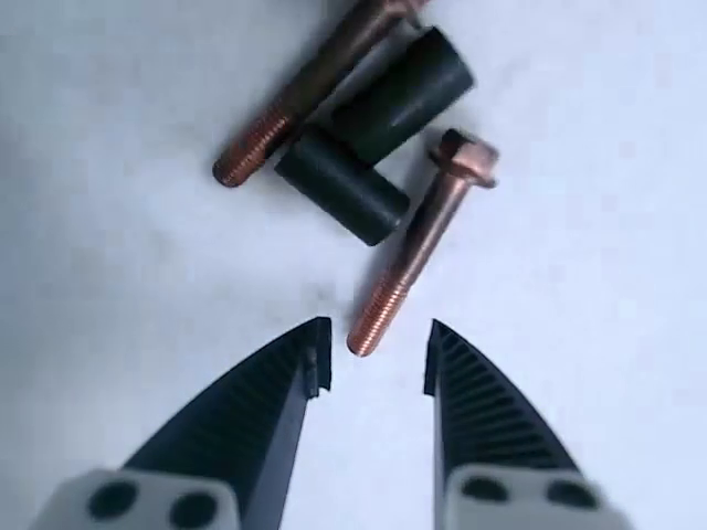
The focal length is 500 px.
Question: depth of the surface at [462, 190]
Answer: Approximately 14.2 cm.

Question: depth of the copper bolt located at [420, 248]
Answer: Approximately 14.9 cm.

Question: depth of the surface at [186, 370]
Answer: Approximately 17.7 cm.

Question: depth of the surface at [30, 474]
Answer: Approximately 19.4 cm.

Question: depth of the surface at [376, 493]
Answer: Approximately 19.7 cm.

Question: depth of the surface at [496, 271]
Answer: Approximately 16.4 cm.

